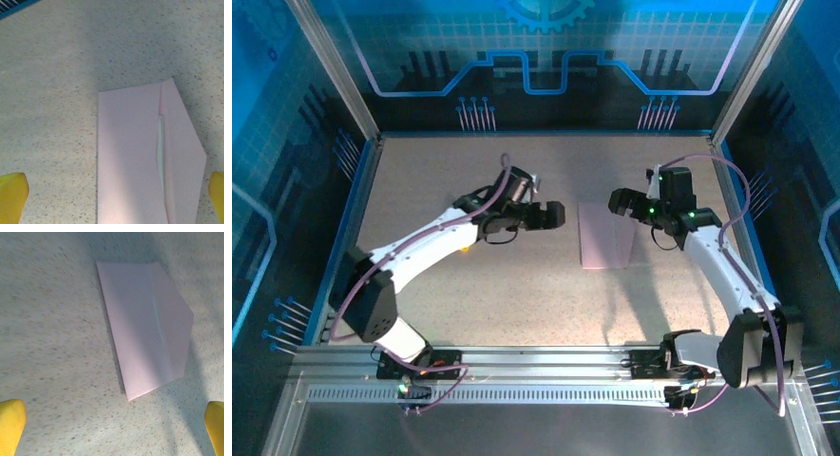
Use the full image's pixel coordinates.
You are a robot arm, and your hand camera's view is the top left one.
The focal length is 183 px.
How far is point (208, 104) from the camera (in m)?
0.238
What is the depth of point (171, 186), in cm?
23.6
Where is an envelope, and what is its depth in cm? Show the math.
Position in the image: (128, 158)
Endpoints: (97, 151), (204, 151)
Span in pixels = 204 - 97 = 107 px
Actual span ~ 15.4 cm
Distance = focal length * actual span / span in pixels = 183 * 15.4 / 107 = 26.3 cm
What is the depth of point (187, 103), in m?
0.250
